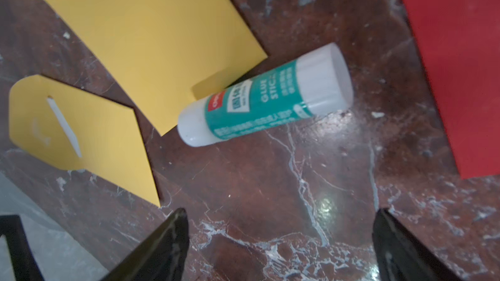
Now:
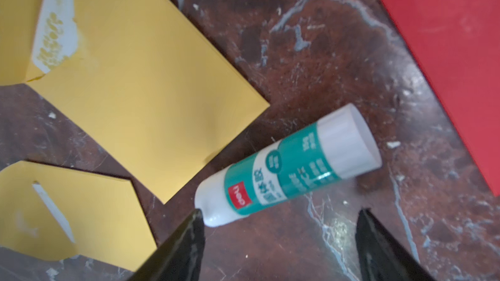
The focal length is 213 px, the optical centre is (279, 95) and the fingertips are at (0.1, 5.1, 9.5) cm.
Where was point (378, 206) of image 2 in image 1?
[352, 170]
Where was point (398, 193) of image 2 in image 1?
[373, 161]
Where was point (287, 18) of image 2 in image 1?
out of view
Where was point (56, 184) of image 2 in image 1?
[67, 102]
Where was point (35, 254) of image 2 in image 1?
[47, 161]
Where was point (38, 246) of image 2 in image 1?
[49, 154]
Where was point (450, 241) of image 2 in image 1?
[412, 214]
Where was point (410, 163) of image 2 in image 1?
[389, 136]
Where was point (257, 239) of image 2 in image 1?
[240, 182]
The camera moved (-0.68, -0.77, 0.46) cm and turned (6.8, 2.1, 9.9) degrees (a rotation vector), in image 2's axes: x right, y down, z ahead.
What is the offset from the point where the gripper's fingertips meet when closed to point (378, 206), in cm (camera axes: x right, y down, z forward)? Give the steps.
Match in image 1: (352, 170)
Lens distortion: small
Corrected for the turn = (352, 170) rotated by (-6.8, -2.1, -9.9) degrees = (361, 185)
Shift in y = 185 - 206 = -21 px
Pixels from centre = 185 - 95 = 90 px
Depth = (focal length * move down - pixels from centre * move ahead) / shift = (213 * (-0.77) - 90 * 0.46) / (-21) = (-164.01 - 41.4) / (-21) = -205.41 / (-21) = 9.8 cm
Right of the camera ~ 4.5 cm
Down from the camera ~ 4.7 cm
From the fingertips = (right, down, depth) - fingertips = (4.5, 4.7, 9.8) - (0.1, 5.1, 9.5) = (4.4, -0.4, 0.3) cm
Is that point where the fingertips would close? maybe
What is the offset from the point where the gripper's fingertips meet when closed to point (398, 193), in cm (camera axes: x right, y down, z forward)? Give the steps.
Match in image 1: (373, 161)
Lens distortion: small, but non-square pixels can throw off triangulation
Estimated depth ~ 10.0 cm
Right of the camera ~ 5.6 cm
Down from the camera ~ 4.3 cm
From the fingertips = (right, down, depth) - fingertips = (5.6, 4.3, 10.0) - (0.1, 5.1, 9.5) = (5.5, -0.8, 0.5) cm
Is that point where the fingertips would close? no
